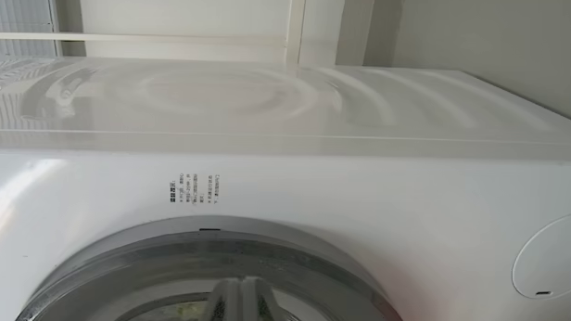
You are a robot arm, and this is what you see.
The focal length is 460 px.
* **point column 106, row 175-point column 477, row 301 closer to camera:** point column 106, row 175
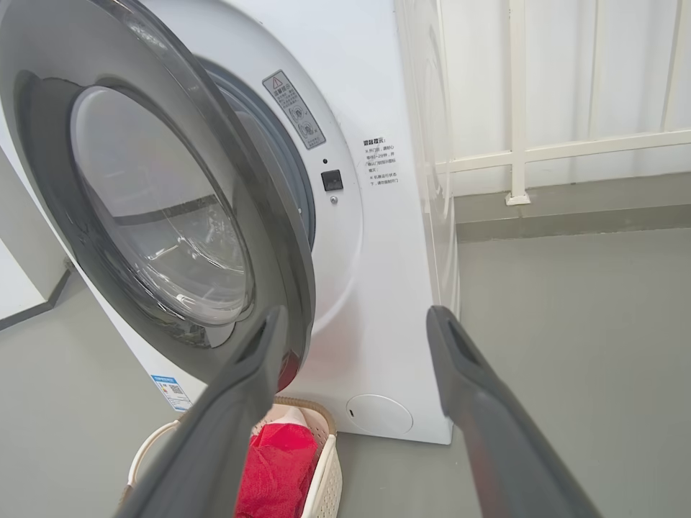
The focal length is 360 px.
* **point column 666, row 376-the door seen at column 40, row 166 closer to camera:** the door seen at column 40, row 166
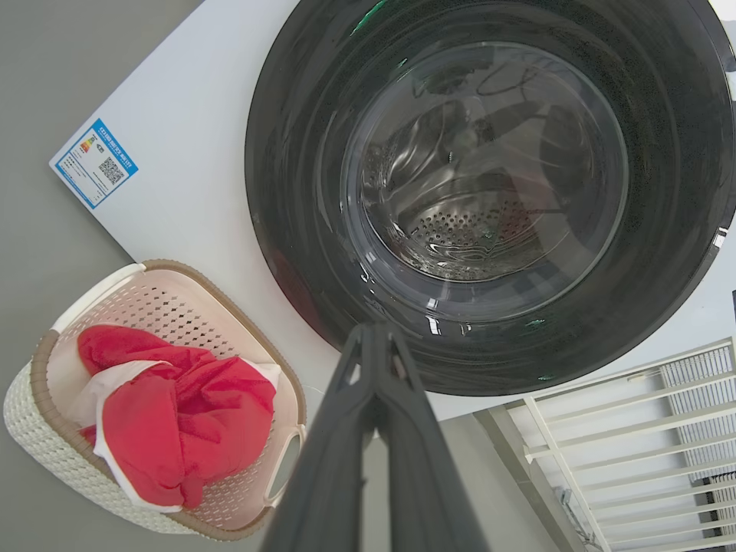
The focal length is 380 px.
* **the steel drum seen at column 463, row 229-point column 296, row 380 closer to camera:** the steel drum seen at column 463, row 229
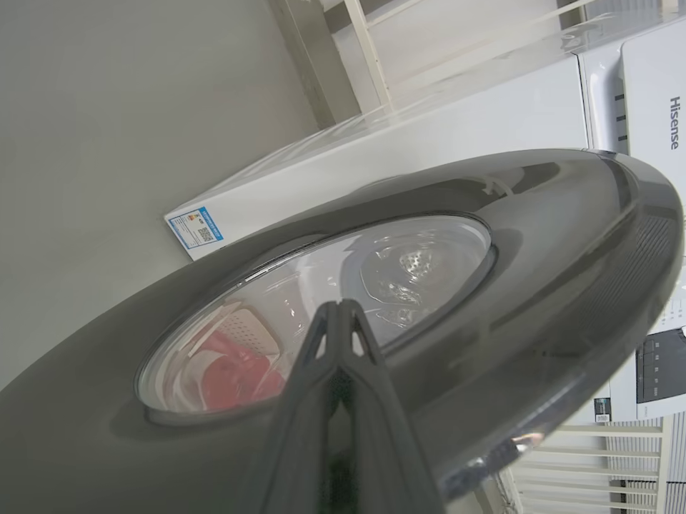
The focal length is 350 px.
* **point column 673, row 460-point column 170, row 66 closer to camera:** point column 170, row 66
